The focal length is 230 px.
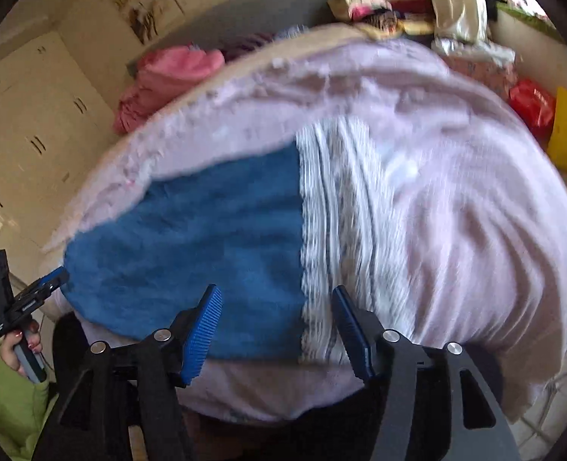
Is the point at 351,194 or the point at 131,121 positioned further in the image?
the point at 131,121

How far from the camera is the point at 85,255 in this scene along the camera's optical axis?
0.28m

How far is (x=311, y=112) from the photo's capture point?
0.30 meters

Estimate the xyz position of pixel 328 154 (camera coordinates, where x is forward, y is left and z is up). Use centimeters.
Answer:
(20.2, -4.2, 6.9)

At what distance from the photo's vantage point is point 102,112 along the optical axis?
6.569ft

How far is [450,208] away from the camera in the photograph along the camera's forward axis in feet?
0.47

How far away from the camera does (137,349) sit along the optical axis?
60mm

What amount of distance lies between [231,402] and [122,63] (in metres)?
3.06

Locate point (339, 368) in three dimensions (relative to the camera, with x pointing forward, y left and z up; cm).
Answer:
(13.1, -3.8, -9.1)

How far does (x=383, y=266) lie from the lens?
0.14 m

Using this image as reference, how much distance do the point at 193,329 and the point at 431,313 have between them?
133mm

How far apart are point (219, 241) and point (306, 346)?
0.392 ft

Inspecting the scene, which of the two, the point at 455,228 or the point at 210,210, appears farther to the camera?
the point at 210,210

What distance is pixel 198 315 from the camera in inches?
3.52

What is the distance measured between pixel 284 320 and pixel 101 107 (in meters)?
3.39

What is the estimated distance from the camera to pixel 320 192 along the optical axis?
18.8 centimetres

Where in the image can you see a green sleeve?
(10, 407)
